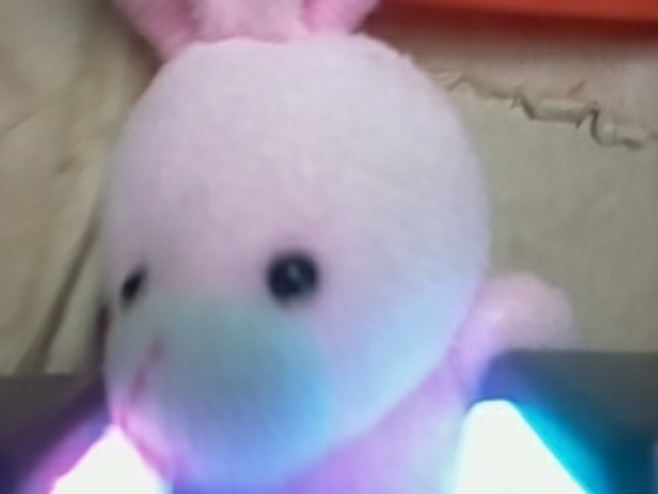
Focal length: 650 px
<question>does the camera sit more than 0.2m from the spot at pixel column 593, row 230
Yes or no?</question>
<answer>no</answer>
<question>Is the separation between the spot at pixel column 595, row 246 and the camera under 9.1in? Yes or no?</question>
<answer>yes</answer>
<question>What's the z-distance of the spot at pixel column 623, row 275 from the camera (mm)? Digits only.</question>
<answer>95</answer>
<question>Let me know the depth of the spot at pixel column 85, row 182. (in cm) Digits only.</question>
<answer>7.8</answer>
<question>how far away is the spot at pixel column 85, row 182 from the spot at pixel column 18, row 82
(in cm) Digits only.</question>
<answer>1.5</answer>
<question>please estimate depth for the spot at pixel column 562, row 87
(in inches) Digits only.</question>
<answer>3.5</answer>
